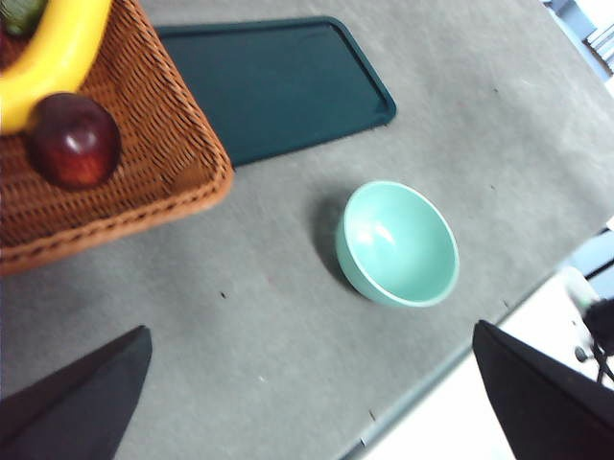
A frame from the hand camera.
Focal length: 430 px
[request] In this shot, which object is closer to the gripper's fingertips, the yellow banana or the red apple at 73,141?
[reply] the red apple
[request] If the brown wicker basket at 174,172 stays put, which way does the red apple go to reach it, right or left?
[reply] right
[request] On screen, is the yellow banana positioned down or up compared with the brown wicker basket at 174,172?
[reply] up
